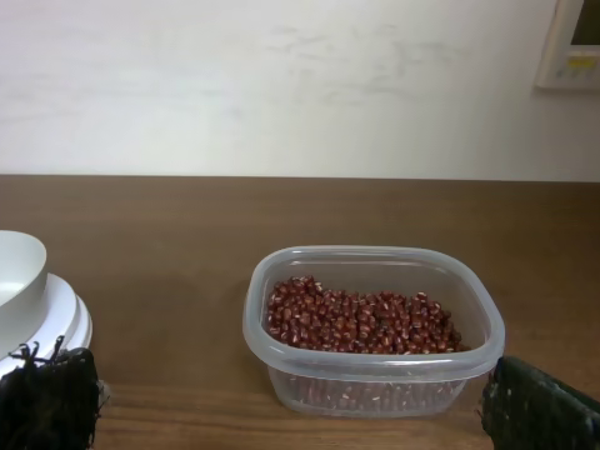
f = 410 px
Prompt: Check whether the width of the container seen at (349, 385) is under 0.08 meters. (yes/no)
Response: No.

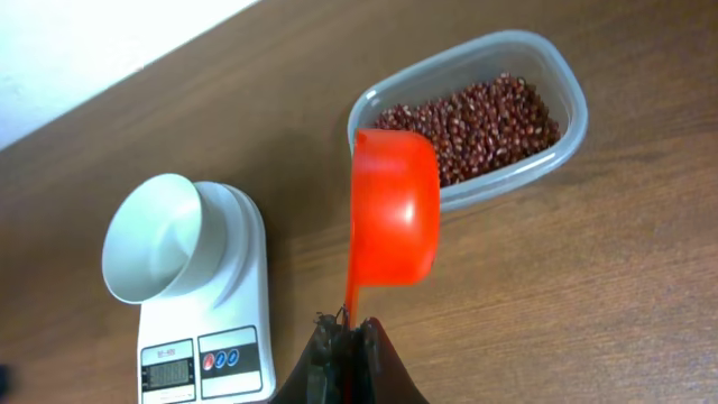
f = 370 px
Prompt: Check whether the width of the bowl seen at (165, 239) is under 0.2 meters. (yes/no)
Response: Yes.

